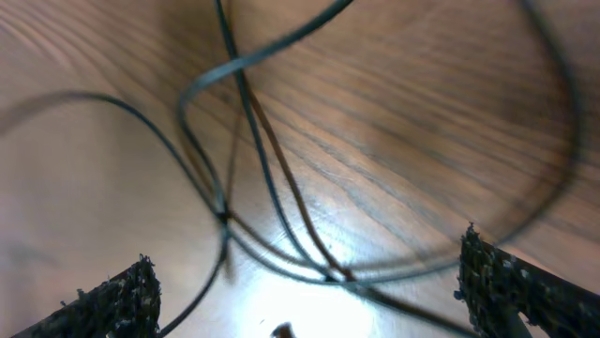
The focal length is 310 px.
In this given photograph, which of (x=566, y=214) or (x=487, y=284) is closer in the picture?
(x=487, y=284)

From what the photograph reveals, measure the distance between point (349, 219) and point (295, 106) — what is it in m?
0.079

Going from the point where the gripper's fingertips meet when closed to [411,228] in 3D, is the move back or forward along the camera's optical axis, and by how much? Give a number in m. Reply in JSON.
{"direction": "forward", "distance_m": 0.077}

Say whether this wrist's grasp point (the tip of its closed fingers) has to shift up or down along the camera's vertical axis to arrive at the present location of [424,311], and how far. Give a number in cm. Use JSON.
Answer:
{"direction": "down", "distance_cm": 4.6}

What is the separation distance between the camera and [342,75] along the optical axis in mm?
185

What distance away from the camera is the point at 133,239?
0.855 ft

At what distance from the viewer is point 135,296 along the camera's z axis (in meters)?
0.082

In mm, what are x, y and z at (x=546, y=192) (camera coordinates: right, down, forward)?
(121, 12, 147)

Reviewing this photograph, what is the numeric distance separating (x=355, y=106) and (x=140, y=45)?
192mm

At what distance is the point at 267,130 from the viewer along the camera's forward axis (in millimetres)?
207

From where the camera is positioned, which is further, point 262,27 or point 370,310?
point 262,27

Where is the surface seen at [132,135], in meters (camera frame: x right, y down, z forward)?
(-0.140, -0.027, 0.258)

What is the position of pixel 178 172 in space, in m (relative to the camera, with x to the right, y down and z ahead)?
(-0.093, 0.004, 0.239)

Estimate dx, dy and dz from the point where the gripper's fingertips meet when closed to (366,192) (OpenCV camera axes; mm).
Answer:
(41, -20, 86)

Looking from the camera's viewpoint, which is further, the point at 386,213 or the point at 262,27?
the point at 262,27

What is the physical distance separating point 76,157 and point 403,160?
29.6 centimetres

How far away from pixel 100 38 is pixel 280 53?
0.185 meters

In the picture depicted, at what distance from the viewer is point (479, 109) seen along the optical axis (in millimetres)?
157

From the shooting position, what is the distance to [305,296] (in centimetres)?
19.8

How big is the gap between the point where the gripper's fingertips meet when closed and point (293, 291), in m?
0.117

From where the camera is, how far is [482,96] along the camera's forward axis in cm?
15.7

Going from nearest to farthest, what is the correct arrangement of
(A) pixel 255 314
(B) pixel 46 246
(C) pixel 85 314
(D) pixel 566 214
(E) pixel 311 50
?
(C) pixel 85 314 → (D) pixel 566 214 → (E) pixel 311 50 → (A) pixel 255 314 → (B) pixel 46 246

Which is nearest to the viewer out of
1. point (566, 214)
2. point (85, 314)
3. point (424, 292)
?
point (85, 314)

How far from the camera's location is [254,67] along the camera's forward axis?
0.688 feet

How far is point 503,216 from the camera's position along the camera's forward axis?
0.154 m

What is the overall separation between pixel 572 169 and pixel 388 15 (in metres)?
0.122

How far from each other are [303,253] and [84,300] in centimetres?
14.2
